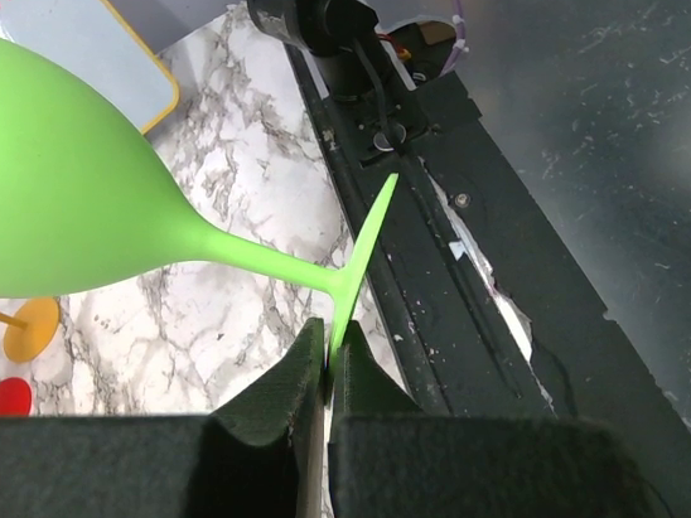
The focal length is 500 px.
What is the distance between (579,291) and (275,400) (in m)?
0.30

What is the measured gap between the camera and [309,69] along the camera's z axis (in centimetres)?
54.9

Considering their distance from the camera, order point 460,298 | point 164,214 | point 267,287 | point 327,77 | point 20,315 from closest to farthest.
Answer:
point 164,214, point 460,298, point 267,287, point 327,77, point 20,315

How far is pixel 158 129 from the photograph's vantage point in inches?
23.71

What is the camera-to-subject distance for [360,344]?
4.81 inches

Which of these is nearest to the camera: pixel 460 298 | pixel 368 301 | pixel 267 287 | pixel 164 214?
pixel 164 214

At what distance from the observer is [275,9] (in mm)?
385

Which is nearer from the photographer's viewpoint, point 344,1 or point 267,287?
point 344,1

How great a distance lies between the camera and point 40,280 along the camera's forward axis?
143mm

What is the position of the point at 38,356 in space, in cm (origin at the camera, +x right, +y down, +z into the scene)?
(-31.4, 9.9, 50.7)

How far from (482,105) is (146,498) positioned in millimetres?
452

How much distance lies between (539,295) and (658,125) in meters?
0.16

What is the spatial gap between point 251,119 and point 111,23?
0.589ft

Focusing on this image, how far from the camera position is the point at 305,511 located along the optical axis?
0.07 meters

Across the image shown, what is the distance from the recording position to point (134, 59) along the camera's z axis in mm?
550

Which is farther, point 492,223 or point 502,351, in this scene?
point 492,223

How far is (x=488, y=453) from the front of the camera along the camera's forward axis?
1.24 inches

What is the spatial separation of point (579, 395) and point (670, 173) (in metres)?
0.17

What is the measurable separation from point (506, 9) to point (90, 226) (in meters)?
0.47

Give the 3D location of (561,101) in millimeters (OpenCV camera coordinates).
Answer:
(180, -131, 406)

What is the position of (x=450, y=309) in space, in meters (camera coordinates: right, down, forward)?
(0.078, 0.038, 0.366)

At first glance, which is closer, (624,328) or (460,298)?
(624,328)

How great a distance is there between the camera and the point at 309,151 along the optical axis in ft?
1.61
